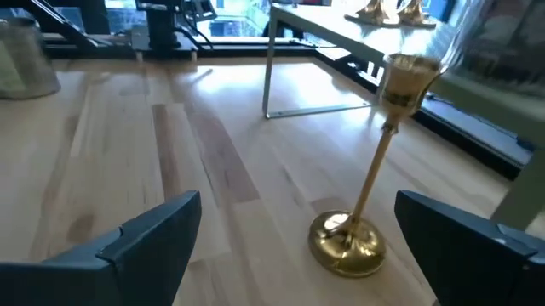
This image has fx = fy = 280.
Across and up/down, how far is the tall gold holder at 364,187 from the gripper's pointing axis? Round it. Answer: right 5 cm, then down 4 cm
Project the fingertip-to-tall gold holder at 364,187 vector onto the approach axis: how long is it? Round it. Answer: 9 cm
